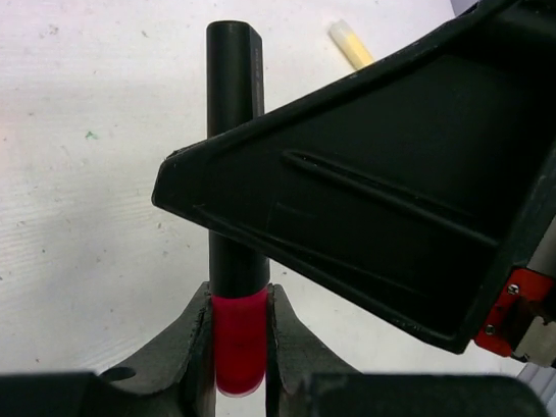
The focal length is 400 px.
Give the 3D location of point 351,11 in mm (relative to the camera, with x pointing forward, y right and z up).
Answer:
(447, 81, 217)

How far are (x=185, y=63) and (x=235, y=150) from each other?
0.753ft

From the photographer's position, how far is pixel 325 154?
0.091 meters

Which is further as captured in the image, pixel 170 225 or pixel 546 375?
pixel 546 375

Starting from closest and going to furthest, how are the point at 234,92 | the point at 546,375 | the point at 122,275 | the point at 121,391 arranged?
the point at 121,391 → the point at 234,92 → the point at 122,275 → the point at 546,375

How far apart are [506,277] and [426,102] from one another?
39mm

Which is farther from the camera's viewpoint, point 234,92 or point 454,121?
point 234,92

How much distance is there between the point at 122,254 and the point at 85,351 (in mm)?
59

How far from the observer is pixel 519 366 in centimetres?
52.5

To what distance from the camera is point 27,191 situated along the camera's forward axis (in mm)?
216

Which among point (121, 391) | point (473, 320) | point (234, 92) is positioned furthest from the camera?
point (234, 92)

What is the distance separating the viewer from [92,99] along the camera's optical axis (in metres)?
0.249

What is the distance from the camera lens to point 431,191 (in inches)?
3.40

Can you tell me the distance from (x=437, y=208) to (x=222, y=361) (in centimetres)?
7.6

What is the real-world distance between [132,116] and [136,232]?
0.255 ft

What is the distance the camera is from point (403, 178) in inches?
3.45

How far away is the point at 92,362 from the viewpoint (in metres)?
0.217

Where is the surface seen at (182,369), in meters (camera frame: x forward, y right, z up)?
(0.073, -0.018, -0.030)

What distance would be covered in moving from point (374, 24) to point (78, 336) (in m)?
0.443

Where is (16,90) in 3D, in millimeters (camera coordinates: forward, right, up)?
(224, -148, 67)

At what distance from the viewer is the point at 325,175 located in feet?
0.295

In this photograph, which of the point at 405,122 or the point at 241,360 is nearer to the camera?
the point at 405,122

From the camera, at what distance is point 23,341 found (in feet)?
0.656
